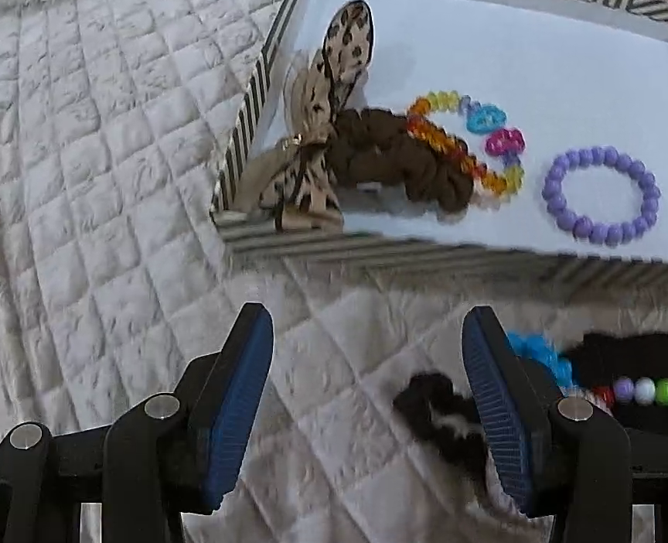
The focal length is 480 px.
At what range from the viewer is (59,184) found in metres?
0.245

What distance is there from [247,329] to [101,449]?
1.74 inches

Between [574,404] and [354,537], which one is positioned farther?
[354,537]

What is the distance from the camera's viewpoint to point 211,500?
0.072 metres

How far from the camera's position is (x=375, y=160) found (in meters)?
0.208

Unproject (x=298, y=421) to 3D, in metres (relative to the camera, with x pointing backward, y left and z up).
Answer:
(-0.188, 0.015, -0.061)

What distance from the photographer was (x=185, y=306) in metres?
0.211

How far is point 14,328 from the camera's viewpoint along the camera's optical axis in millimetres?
205

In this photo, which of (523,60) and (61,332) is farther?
(523,60)

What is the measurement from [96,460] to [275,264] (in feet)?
0.495

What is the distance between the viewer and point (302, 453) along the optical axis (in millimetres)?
182

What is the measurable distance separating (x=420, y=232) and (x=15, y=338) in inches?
8.31

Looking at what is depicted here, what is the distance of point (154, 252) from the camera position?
22.4cm

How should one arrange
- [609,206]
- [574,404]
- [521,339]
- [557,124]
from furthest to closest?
1. [557,124]
2. [609,206]
3. [521,339]
4. [574,404]

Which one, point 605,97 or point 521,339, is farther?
point 605,97

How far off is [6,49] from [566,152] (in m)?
0.435

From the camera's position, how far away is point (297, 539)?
0.546 feet

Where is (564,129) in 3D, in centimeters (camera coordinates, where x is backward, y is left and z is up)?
(-24.3, -13.2, 7.9)

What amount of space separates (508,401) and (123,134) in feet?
0.856

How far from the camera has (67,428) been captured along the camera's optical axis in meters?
0.186

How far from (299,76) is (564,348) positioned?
0.653 ft

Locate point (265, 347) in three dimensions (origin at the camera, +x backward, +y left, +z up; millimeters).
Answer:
(-115, 17, -19)

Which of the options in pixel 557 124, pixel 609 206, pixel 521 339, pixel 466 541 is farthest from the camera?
pixel 557 124
